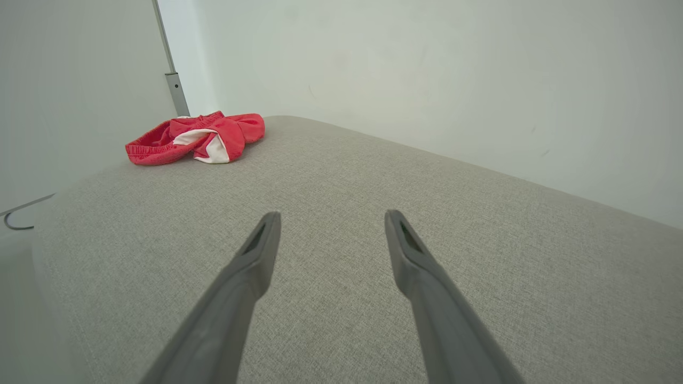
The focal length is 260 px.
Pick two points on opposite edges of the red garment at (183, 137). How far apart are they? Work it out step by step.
True size ≈ 21.8 cm
Edge pixels: (137, 139), (263, 135)
Size in pixels = √((263 − 137)² + (139 − 135)²) = 126 px
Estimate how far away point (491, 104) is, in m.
0.49
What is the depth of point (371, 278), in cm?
20.6
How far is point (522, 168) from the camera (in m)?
0.50
